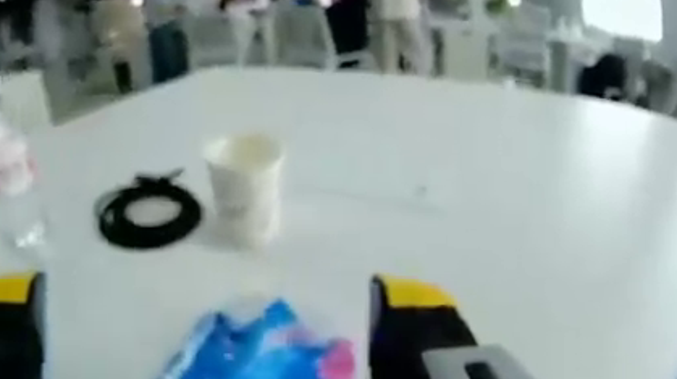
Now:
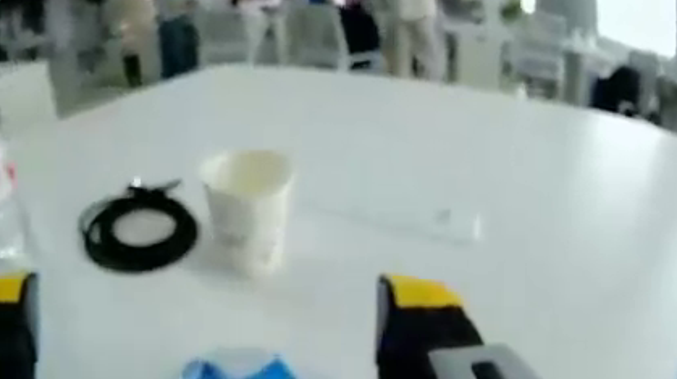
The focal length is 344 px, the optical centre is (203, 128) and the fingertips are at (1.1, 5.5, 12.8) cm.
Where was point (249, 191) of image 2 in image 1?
[247, 165]
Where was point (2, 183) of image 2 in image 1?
[24, 174]
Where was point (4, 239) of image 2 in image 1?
[24, 228]
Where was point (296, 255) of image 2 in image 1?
[292, 227]
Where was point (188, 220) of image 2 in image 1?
[192, 203]
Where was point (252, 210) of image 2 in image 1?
[251, 182]
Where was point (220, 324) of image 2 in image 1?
[226, 285]
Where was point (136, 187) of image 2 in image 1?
[143, 178]
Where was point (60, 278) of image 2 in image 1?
[77, 259]
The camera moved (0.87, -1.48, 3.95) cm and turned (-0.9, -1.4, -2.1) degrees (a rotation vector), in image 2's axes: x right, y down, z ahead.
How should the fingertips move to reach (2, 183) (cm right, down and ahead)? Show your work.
Match in image 1: (24, 174)
Lens distortion: too large to triangulate
Estimated depth ≈ 26.2 cm
Right of the camera ≈ -17.6 cm
Down from the camera ≈ 4.8 cm
From the fingertips = (right, down, depth) - fingertips = (-17.6, 4.8, 26.2) - (1.1, 5.5, 12.8) = (-18.7, -0.7, 13.4) cm
Is that point where the fingertips would close? no
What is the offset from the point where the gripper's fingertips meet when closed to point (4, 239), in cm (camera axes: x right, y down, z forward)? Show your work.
Match in image 1: (24, 228)
Lens distortion: too large to triangulate
Estimated depth ≈ 27.2 cm
Right of the camera ≈ -18.7 cm
Down from the camera ≈ 10.5 cm
From the fingertips = (right, down, depth) - fingertips = (-18.7, 10.5, 27.2) - (1.1, 5.5, 12.8) = (-19.8, 5.0, 14.4) cm
Is that point where the fingertips would close? no
